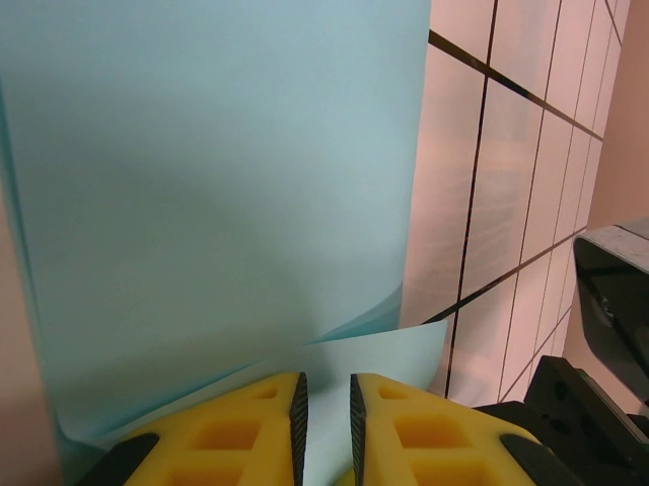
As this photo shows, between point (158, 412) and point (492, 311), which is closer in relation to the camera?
point (158, 412)

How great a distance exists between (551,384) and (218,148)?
0.143m

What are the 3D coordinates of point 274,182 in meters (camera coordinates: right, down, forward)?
(-0.010, -0.013, 0.084)

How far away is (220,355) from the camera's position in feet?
0.266

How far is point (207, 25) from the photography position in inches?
2.61

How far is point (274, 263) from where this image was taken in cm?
8.8

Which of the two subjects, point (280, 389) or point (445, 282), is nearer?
point (280, 389)

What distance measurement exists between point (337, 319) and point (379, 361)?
0.032 meters

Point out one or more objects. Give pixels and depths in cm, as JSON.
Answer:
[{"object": "sheet", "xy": [203, 203], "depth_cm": 7.2}]

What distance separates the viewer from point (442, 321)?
0.170 meters

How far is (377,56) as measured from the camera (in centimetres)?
10.3

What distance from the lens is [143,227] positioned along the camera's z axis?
64 mm

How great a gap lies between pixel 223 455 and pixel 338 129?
7.2 cm

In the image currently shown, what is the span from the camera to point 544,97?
233mm

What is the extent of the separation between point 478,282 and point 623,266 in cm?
10.3

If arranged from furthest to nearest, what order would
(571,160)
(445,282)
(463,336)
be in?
1. (571,160)
2. (463,336)
3. (445,282)

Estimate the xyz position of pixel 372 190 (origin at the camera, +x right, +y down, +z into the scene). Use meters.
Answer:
(0.014, -0.015, 0.112)

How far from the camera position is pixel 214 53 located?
6.8 centimetres
